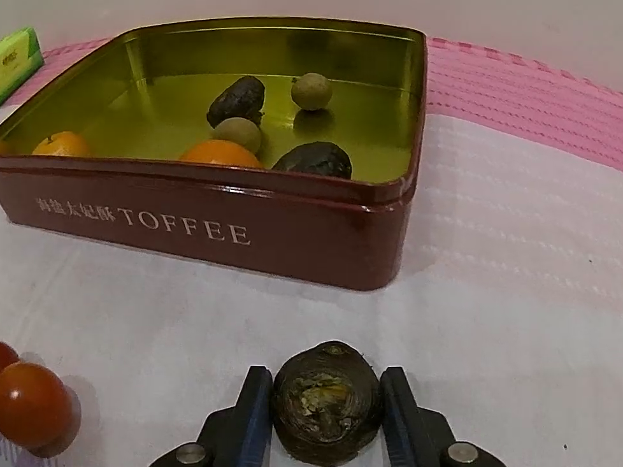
Would the dark brown fruit at (x=326, y=400) have to shift left in the image to move horizontally toward the reddish fruit at (x=32, y=409)? -> Yes.
After turning this image a quarter turn clockwise, is the dark brown fruit at (x=326, y=400) above or below the reddish fruit at (x=32, y=409)? -> Below.
